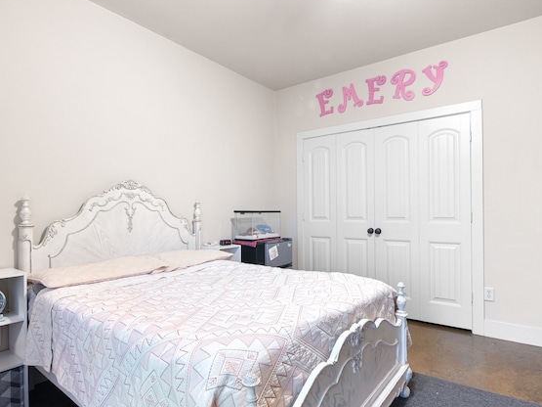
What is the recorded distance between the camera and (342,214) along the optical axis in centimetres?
365

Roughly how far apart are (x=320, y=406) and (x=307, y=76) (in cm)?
343

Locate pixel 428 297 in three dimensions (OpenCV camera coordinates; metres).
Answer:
(1.52, 0.91, 3.12)

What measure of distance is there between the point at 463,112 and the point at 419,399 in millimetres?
2400

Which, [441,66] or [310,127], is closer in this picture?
[441,66]

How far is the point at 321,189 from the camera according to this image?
12.6 feet

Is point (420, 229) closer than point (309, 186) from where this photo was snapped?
Yes

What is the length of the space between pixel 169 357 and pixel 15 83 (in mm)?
2063

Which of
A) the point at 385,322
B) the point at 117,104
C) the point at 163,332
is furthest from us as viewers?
the point at 117,104

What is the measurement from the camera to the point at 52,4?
2280 millimetres

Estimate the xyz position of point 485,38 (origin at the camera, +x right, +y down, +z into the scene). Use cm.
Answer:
(189, -145, 284)

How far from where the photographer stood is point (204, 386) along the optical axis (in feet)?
3.06

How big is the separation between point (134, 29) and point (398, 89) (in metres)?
2.49

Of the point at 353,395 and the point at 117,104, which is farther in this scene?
the point at 117,104

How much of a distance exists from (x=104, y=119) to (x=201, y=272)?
1377 mm

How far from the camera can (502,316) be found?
9.05ft

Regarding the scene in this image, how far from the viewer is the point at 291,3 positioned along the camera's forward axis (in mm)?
2437

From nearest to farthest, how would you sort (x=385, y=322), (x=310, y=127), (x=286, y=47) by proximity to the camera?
(x=385, y=322) < (x=286, y=47) < (x=310, y=127)

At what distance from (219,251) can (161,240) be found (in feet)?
1.61

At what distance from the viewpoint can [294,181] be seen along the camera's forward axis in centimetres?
407

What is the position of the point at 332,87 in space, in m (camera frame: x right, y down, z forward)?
(0.71, -1.32, 3.75)

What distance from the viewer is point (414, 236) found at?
318 cm

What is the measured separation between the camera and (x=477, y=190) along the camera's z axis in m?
2.85
